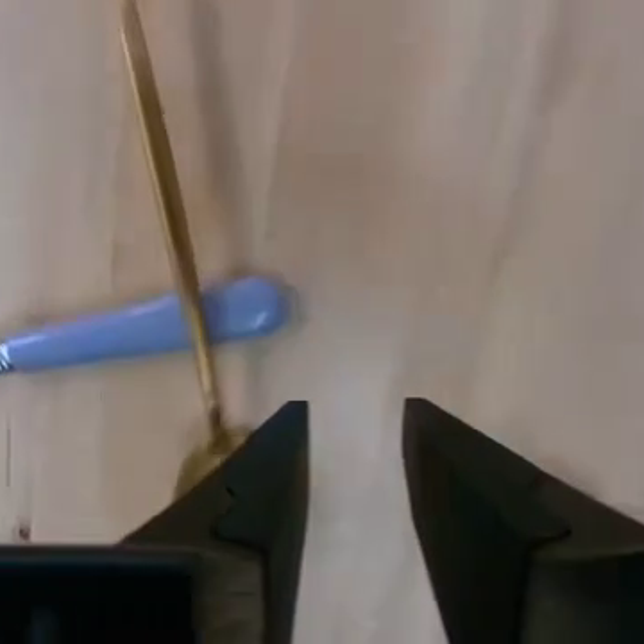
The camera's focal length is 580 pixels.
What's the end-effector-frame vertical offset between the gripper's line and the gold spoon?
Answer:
up 2 inches
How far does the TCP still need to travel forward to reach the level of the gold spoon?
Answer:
3 inches
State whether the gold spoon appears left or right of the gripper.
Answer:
left
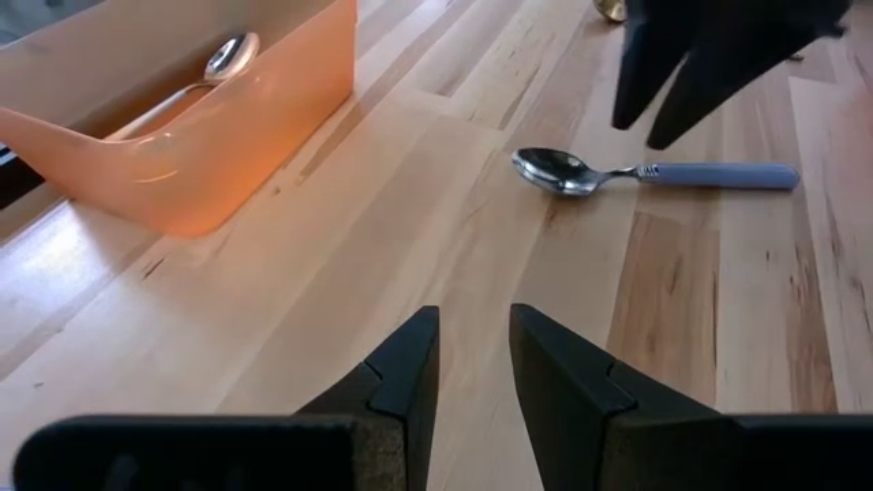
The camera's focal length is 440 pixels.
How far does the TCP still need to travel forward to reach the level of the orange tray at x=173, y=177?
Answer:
4 inches
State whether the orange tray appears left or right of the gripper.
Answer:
left
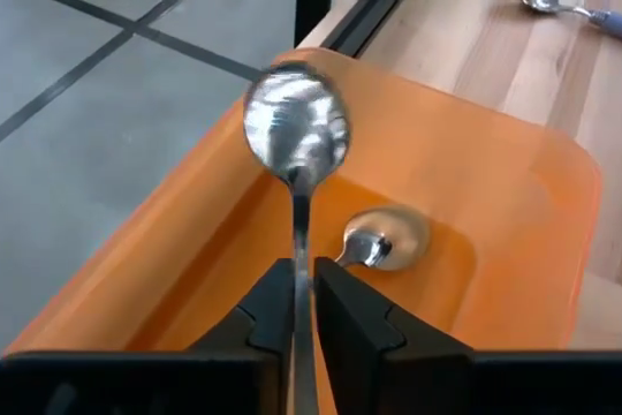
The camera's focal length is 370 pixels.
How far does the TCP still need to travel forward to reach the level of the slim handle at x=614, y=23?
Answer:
8 inches
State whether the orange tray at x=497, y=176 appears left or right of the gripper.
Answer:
right
